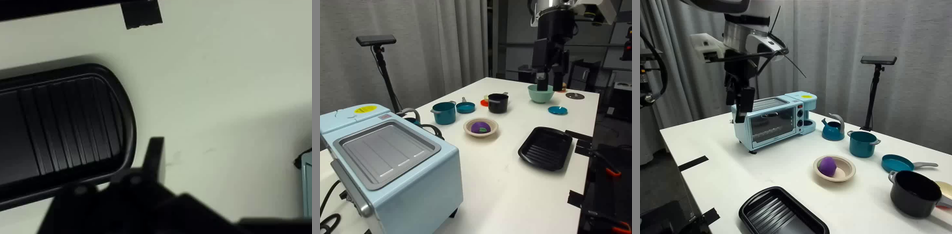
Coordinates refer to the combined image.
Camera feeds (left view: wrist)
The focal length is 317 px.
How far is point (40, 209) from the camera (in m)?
0.422
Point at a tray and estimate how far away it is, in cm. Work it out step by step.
Location: (23, 133)
Endpoints: (9, 78), (31, 202)
Apparent span = sqrt((31 - 9)^2 + (202 - 78)^2) = 126 px
True span ≈ 15.5 cm
Depth = focal length * true span / apparent span = 317 * 15.5 / 126 = 39.0 cm
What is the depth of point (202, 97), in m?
0.458
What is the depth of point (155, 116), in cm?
44.5
